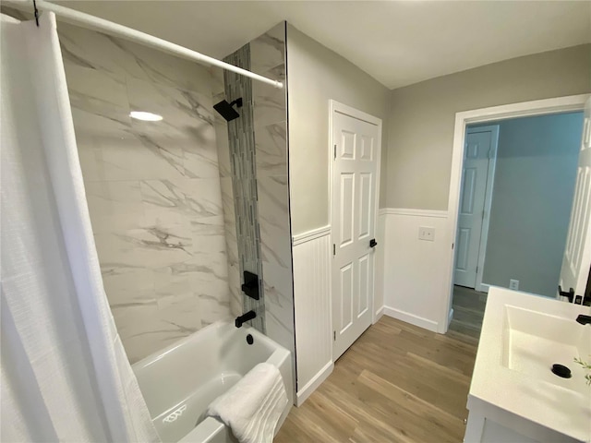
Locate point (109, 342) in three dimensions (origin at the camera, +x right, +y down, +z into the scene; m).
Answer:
(-0.55, 0.36, 0.69)

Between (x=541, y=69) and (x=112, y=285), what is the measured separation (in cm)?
309

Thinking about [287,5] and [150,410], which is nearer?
[287,5]

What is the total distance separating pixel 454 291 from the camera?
3.08 metres

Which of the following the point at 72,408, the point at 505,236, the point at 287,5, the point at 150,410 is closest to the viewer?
the point at 72,408

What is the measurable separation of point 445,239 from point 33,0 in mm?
2595

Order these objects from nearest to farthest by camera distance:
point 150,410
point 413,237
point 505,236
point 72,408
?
point 72,408 → point 150,410 → point 413,237 → point 505,236

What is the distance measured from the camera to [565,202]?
2.44 m

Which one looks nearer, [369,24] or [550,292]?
[369,24]

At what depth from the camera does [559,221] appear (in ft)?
8.15

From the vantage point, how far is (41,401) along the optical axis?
620 millimetres

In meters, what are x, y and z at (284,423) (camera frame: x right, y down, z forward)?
(-0.07, 1.28, 1.49)

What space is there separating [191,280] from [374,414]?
1.52m

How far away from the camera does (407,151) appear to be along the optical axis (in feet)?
7.32

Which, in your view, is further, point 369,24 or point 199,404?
point 199,404

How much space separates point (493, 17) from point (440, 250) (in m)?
1.65

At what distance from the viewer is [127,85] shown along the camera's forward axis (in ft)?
4.45

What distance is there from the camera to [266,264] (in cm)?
159

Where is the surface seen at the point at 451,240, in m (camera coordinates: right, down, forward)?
(1.37, 0.17, 2.07)

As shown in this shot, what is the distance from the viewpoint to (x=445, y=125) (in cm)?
201

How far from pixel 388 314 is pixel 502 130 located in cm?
252

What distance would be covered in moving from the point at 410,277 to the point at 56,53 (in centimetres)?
268

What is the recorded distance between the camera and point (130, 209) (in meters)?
1.41
